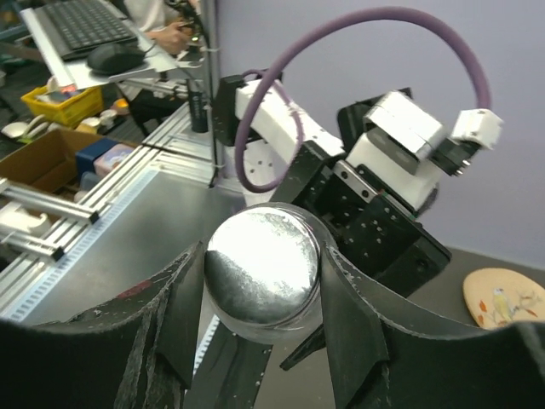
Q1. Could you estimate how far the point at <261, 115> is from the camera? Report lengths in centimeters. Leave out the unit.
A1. 43.7

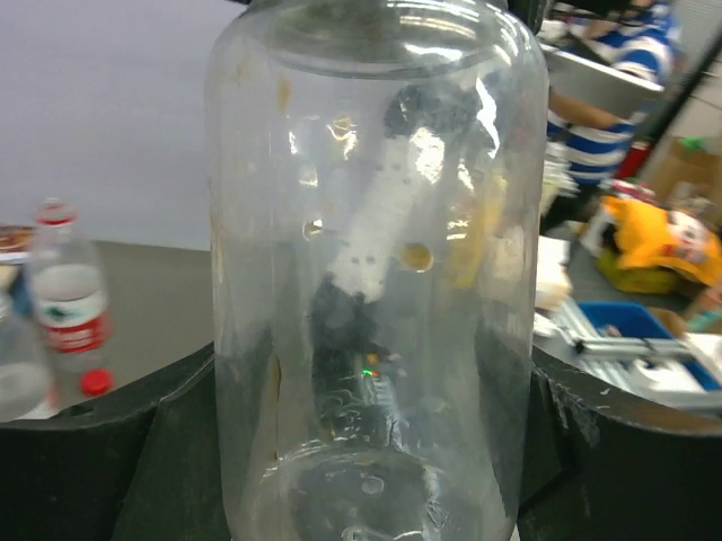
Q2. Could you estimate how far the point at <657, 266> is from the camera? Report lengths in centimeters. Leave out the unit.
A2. 251.9

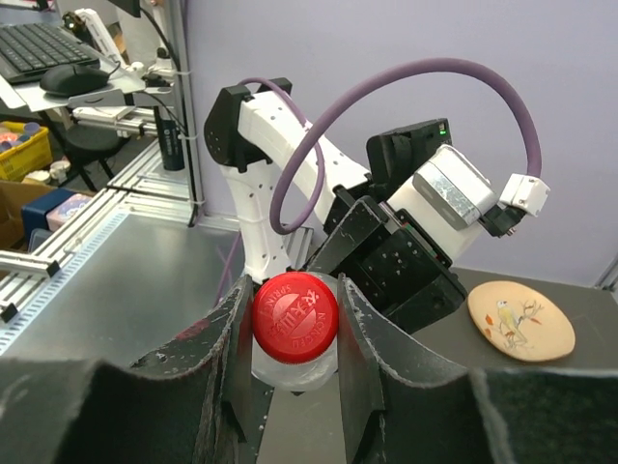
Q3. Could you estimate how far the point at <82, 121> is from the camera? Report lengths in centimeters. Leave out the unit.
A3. 133.3

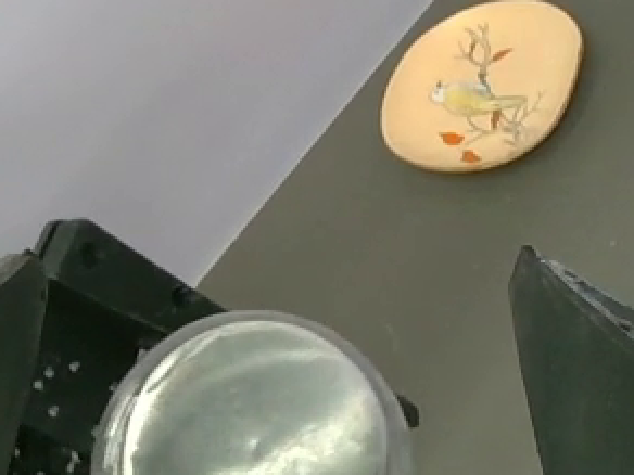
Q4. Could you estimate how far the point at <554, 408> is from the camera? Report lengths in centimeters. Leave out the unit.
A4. 12.7

